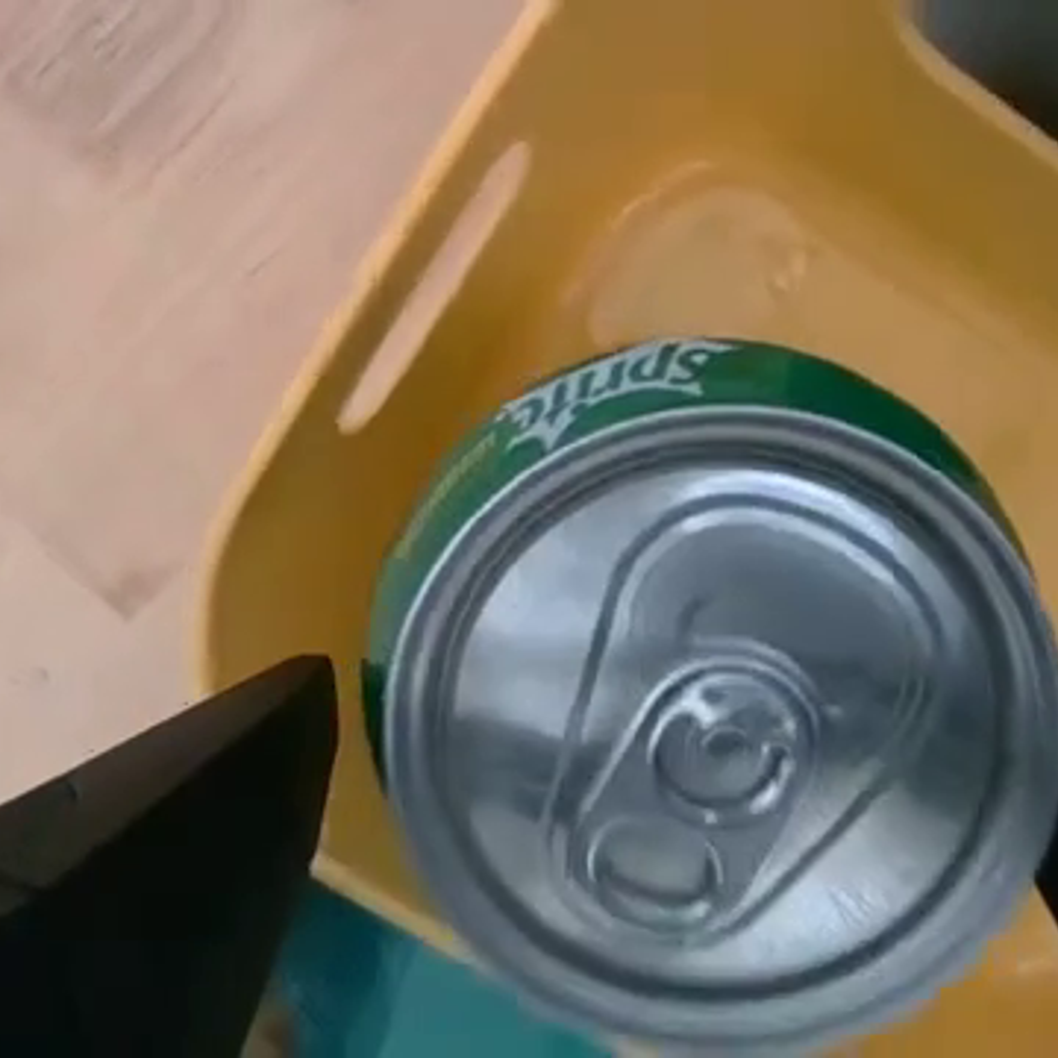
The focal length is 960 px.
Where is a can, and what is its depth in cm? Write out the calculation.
Pixel: (718, 677)
Edge pixels: (399, 815), (1032, 585)
Span in pixels = sqrt((1032 - 399)**2 + (815 - 585)**2) = 673 px
Actual span ~ 5.7 cm
Distance = focal length * actual span / span in pixels = 960 * 5.7 / 673 = 8.1 cm
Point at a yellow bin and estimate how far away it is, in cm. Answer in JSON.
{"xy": [724, 166], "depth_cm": 18.7}
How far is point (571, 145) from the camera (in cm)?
14.6
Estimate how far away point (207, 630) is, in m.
0.124
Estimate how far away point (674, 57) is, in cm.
14.7
